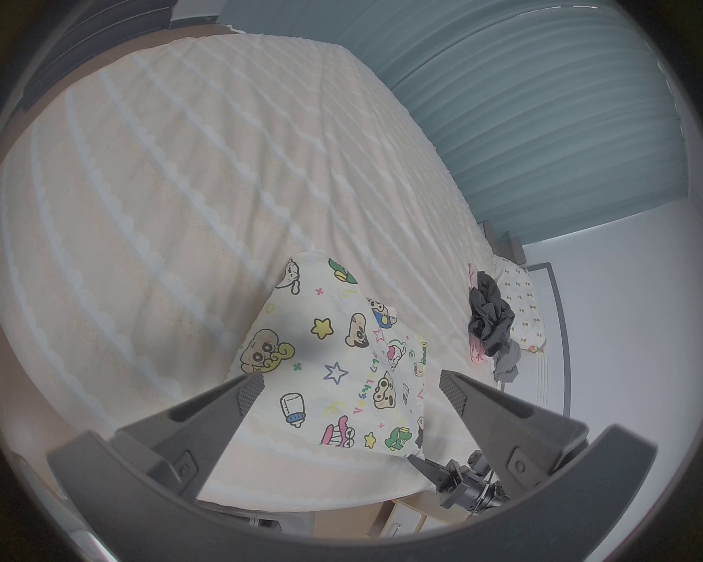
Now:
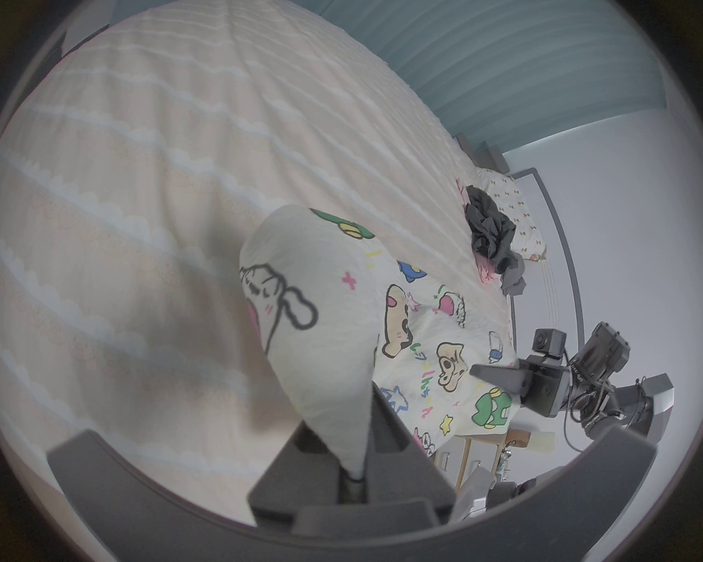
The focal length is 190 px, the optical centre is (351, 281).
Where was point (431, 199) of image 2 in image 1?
[438, 277]
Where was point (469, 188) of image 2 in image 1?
[480, 273]
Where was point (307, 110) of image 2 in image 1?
[359, 188]
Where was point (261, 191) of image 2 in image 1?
[313, 242]
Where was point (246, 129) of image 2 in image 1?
[314, 194]
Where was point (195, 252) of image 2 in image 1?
[262, 267]
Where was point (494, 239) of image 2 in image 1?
[491, 324]
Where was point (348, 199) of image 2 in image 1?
[369, 263]
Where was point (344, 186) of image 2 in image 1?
[369, 253]
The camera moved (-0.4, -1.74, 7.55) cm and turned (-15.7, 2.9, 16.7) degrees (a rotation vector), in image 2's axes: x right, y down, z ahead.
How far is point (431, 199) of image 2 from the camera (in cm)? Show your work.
Same point in image 1: (438, 277)
Lens distortion: too large to triangulate
Depth ≈ 41.1 cm
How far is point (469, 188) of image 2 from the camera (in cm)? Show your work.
Same point in image 1: (480, 273)
Lens distortion: too large to triangulate
Depth ≈ 70.3 cm
